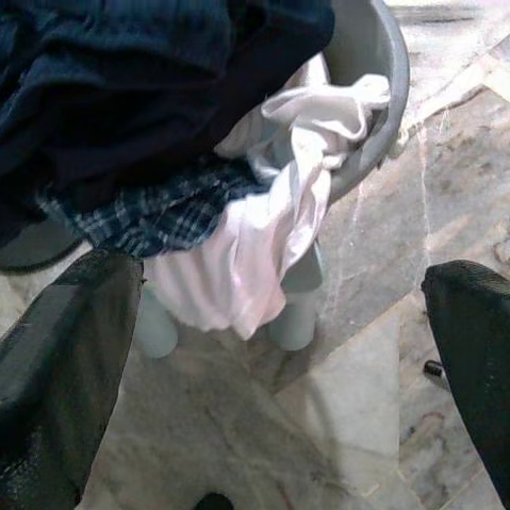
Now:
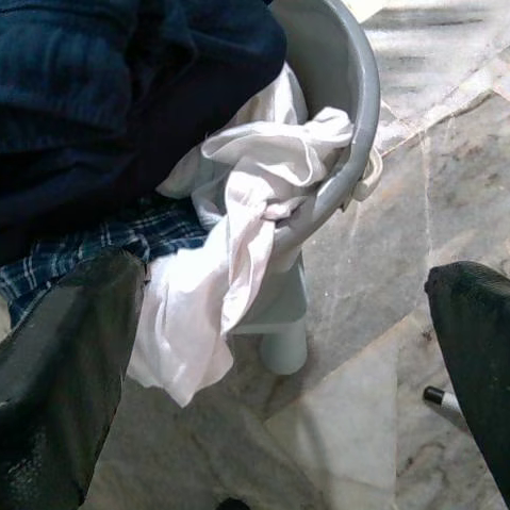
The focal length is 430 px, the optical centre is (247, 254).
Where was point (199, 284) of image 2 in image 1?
[268, 223]
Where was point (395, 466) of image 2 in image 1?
[398, 435]
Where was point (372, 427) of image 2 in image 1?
[376, 398]
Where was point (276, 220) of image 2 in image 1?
[330, 170]
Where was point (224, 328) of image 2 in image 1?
[286, 265]
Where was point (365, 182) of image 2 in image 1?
[399, 141]
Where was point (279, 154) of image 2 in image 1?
[332, 112]
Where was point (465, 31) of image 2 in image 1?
[458, 28]
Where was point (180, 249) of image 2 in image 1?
[248, 195]
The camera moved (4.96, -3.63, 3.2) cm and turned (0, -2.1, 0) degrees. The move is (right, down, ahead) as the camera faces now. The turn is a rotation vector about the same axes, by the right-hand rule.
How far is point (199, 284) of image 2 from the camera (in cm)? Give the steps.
Same point in image 1: (268, 223)
Lens distortion: small
With the camera's turn undone = (268, 223) rotated by (0, 2.1, 0) degrees = (284, 223)
Parallax in x = 284 - 199 = 85 px
Pixels from centre = 284 - 247 = 37 px
Depth = (focal length · move right - pixels from centre · move ahead) / parallax = (430 · 4.96 - 37 · 3.2) / 85 = (2132.8 - 118.4) / 85 = 2014.4 / 85 = 23.7 cm
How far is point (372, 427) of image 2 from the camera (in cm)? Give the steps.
Same point in image 1: (376, 398)
Lens distortion: small
With the camera's turn undone = (376, 398) rotated by (0, 2.1, 0) degrees = (393, 400)
Parallax in y = 400 - 427 = -27 px
Pixels from centre = 400 - 254 = 146 px
Depth = (focal length · move down - pixels from centre · move ahead) / parallax = (430 · (-3.63) - 146 · 3.2) / (-27) = (-1560.9 - 467.2) / (-27) = -2028.1 / (-27) = 75.1 cm
